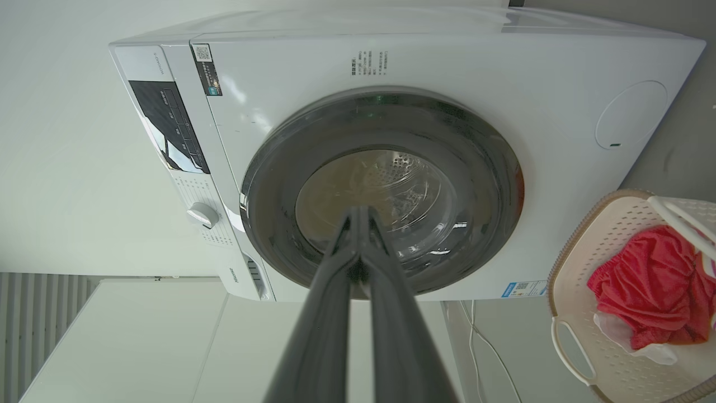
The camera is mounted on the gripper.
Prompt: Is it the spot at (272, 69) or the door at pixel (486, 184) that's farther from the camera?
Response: The door at pixel (486, 184) is further.

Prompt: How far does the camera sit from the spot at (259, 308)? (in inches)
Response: Roughly 55.0 inches from the viewpoint.

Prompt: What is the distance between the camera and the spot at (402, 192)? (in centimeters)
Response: The depth is 55.3 centimeters.

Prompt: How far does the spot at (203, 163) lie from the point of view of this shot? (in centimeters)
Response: The spot at (203, 163) sits about 46.0 centimeters away.

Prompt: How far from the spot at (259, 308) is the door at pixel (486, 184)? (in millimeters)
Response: Straight line: 1314 millimeters.

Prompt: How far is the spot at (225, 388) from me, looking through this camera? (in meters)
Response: Looks like 1.121 meters.

